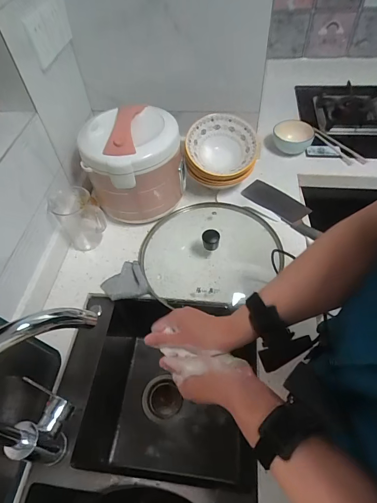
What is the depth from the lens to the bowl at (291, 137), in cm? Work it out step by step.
Opposite edges: (272, 137), (314, 137)
True size parallel to the image plane ≈ 12.6 cm
Apparent size = 314 − 272 = 42 px
Focal length ≈ 320 px
Distance = focal length × true size ÷ apparent size = 320 × 12.6 ÷ 42 = 96.0 cm
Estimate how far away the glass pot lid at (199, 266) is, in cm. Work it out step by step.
Opposite edges: (139, 250), (282, 249)
True size parallel to the image plane ≈ 33.1 cm
Apparent size = √((282 − 139)² + (250 − 249)²) = 143 px
Distance = focal length × true size ÷ apparent size = 320 × 33.1 ÷ 143 = 74.1 cm
